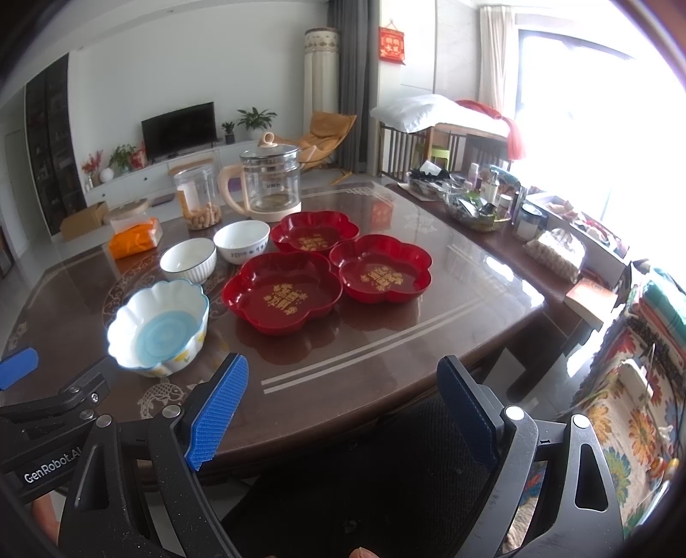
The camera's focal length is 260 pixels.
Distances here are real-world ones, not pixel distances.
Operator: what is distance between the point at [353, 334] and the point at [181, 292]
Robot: 278 mm.
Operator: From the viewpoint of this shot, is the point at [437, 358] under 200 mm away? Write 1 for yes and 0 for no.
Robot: 0
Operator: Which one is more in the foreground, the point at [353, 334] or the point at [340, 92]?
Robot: The point at [353, 334].
